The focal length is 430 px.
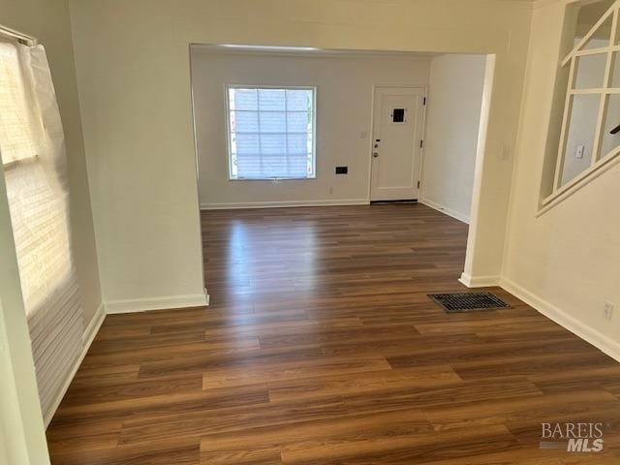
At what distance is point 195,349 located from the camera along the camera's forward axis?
3.03 meters

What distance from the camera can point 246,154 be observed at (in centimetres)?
759

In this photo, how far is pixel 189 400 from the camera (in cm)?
247

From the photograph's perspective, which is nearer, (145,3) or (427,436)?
(427,436)

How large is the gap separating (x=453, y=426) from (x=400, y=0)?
10.1ft

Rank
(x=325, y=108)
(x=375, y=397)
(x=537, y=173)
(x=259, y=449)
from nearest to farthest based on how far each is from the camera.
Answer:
(x=259, y=449) → (x=375, y=397) → (x=537, y=173) → (x=325, y=108)

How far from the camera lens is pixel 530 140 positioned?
376 cm

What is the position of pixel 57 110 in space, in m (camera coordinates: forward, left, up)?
(2.41, 1.40, 0.68)

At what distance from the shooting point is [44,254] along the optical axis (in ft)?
7.18

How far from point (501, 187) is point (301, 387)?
2653 millimetres

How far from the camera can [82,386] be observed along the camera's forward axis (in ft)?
8.52

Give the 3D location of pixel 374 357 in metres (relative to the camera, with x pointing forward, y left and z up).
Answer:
(2.92, -0.43, -0.85)

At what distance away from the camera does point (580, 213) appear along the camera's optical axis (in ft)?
10.6

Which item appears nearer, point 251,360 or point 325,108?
point 251,360

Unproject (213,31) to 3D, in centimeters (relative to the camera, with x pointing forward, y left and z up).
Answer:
(322, 72, 149)

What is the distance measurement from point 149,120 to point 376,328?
2.35m

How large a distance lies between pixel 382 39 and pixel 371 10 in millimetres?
231

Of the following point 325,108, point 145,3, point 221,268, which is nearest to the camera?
point 145,3

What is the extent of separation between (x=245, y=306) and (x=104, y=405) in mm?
1461

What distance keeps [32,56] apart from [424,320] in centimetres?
309

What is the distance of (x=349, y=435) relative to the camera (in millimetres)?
2207

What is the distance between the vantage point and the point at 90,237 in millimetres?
3297

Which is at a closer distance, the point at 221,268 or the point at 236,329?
the point at 236,329
